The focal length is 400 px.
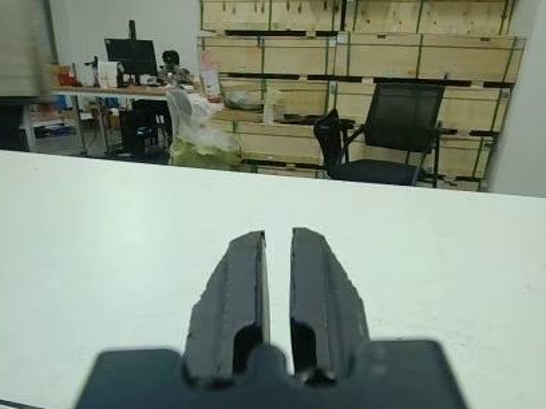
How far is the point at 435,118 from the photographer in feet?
7.26

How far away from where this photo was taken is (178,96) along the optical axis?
8.031 feet

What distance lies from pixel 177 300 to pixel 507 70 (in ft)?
8.66

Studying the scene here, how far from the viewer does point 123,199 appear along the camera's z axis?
0.51 metres

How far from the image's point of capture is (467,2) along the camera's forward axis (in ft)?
8.11

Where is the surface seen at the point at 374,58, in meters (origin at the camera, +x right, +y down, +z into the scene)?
(0.622, -0.892, 2.571)

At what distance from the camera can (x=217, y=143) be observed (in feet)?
8.06

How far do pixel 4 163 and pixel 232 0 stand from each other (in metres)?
2.51

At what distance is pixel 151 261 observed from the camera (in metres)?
0.34

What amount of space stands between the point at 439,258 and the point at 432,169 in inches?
85.87

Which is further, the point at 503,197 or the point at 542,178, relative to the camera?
the point at 542,178

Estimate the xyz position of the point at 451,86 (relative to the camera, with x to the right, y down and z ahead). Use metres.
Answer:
(1.071, -0.702, 2.474)

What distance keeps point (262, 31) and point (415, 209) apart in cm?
256.6

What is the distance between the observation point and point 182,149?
2361mm

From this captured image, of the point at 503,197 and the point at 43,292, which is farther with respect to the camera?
the point at 503,197

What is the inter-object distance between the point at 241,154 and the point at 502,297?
234.0 centimetres

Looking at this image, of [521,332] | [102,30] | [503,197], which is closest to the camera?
[521,332]

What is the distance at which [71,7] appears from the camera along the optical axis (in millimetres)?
4534

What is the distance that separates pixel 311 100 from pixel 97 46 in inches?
114.65

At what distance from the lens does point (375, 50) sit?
2.56 meters

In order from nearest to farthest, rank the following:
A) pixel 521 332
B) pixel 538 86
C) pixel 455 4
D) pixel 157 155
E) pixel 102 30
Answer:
1. pixel 521 332
2. pixel 538 86
3. pixel 455 4
4. pixel 157 155
5. pixel 102 30

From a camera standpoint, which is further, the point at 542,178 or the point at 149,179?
the point at 542,178

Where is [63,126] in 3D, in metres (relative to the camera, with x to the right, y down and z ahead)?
(-2.183, -0.804, 4.309)
